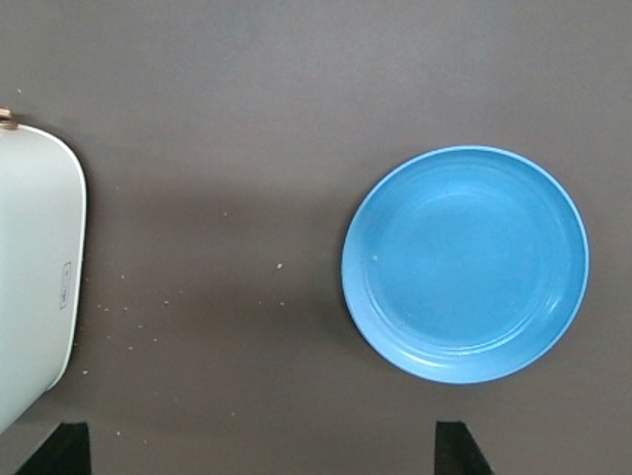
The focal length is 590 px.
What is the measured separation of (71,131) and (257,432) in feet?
1.01

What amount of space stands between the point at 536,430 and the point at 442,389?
94 millimetres

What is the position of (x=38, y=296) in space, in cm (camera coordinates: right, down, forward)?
(-19.7, 4.2, 41.0)

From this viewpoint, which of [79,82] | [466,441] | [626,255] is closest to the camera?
[466,441]

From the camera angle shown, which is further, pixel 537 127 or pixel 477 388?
pixel 477 388

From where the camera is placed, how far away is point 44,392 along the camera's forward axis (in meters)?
0.52

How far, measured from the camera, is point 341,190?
48.6 centimetres

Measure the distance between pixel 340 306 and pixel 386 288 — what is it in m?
0.04

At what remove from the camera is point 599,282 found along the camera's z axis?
1.657 ft

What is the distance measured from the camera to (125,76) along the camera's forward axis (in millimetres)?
464

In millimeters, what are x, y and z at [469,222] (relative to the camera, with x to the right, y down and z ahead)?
(127, -13, 487)

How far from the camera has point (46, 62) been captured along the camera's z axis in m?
0.46

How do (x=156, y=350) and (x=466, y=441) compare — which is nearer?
(x=466, y=441)

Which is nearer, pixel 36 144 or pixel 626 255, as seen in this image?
pixel 36 144

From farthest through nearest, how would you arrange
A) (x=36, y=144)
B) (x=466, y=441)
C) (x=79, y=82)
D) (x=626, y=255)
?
1. (x=626, y=255)
2. (x=79, y=82)
3. (x=36, y=144)
4. (x=466, y=441)

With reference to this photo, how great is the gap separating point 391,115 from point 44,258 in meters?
0.29

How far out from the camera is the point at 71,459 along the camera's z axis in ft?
0.46

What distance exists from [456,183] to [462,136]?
0.04 metres

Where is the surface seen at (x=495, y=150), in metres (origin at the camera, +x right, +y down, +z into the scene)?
(0.140, -0.069, 0.458)

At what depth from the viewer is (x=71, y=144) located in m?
0.47

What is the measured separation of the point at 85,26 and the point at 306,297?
0.943 feet

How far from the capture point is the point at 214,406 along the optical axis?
0.53 metres

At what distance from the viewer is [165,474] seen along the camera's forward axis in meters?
0.54
